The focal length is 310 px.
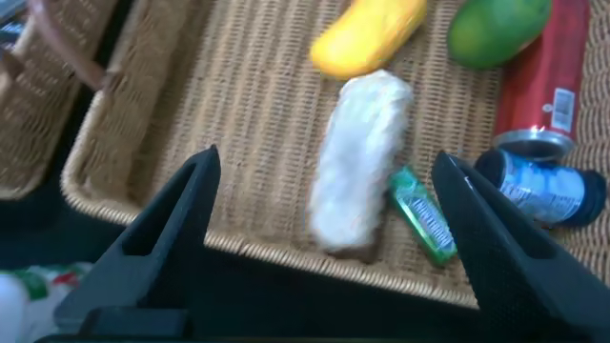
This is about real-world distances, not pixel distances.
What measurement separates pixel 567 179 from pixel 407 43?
18.2 cm

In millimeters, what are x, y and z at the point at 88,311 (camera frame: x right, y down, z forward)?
(-45, 29, 64)

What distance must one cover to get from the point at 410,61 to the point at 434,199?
142mm

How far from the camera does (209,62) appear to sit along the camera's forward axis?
302mm

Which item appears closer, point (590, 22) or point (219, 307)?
point (219, 307)

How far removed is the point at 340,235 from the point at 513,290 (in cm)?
14.5

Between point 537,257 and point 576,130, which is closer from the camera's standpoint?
point 537,257

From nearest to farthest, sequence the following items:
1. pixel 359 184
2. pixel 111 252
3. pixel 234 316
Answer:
pixel 111 252, pixel 359 184, pixel 234 316

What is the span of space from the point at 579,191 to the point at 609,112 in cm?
7.3

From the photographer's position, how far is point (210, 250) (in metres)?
0.26

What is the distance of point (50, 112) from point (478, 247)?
334mm

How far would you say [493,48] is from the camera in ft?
0.81

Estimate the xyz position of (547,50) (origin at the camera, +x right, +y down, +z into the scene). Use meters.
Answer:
(0.205, -0.105, 0.256)

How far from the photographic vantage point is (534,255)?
0.08m

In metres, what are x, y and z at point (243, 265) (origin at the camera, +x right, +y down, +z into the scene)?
(-0.050, 0.077, 0.262)

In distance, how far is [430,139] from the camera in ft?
0.94

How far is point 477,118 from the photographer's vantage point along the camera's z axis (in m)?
0.29

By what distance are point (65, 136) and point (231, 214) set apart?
6.84 inches

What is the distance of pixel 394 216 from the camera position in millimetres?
265

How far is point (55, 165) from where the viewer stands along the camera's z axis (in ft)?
0.91

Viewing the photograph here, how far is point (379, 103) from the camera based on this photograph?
0.793ft

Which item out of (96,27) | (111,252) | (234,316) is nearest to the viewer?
(111,252)

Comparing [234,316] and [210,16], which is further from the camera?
[210,16]
